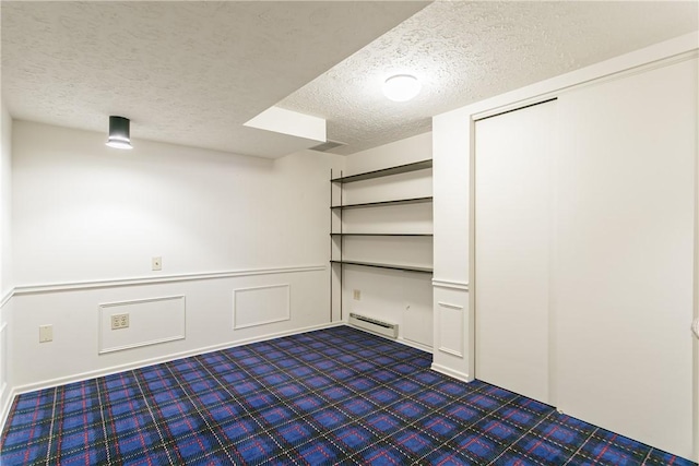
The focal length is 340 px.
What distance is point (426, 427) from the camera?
224 cm

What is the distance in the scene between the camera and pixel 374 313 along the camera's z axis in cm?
435

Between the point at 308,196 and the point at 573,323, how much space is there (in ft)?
10.3

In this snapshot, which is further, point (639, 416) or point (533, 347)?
point (533, 347)

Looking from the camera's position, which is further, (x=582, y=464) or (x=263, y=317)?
(x=263, y=317)

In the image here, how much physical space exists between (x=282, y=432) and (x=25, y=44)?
2.44 metres

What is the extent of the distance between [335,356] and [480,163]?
7.62 feet

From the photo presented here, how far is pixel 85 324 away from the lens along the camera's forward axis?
9.73 feet

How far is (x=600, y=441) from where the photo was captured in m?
2.09

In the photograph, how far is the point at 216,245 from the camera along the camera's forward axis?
3.70 m

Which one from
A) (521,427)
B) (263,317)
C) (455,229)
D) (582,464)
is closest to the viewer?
(582,464)

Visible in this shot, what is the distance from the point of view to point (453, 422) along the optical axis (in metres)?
2.29

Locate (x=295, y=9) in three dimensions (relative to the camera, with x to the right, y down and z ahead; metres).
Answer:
(-0.21, -0.85, 1.31)

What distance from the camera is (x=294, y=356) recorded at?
11.6 ft

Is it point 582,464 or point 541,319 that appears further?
point 541,319

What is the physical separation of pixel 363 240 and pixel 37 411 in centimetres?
336

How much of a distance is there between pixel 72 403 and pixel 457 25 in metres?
3.57

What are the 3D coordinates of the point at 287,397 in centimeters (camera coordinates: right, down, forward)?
(-47, 127, 265)

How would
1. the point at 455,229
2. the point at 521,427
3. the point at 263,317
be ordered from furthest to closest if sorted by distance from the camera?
the point at 263,317, the point at 455,229, the point at 521,427

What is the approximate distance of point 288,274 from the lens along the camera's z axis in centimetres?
426

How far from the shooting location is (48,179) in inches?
111

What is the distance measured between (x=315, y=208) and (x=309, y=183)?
1.10 ft

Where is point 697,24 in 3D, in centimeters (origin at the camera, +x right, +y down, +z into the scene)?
(181, -108, 179)
